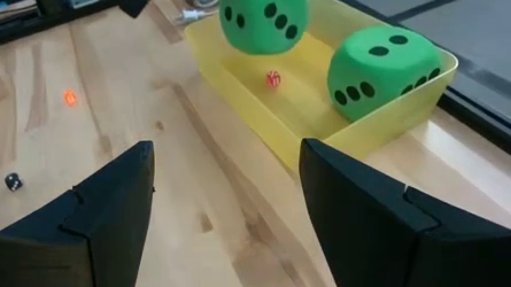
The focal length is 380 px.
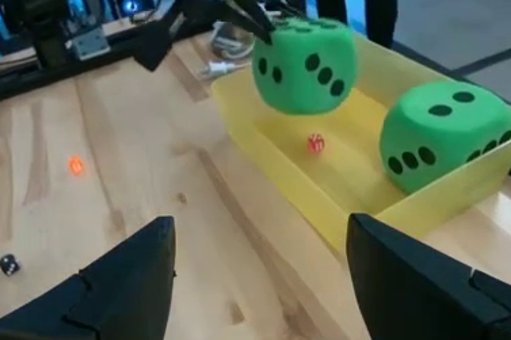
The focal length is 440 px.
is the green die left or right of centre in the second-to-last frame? right
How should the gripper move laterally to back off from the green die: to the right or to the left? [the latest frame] left
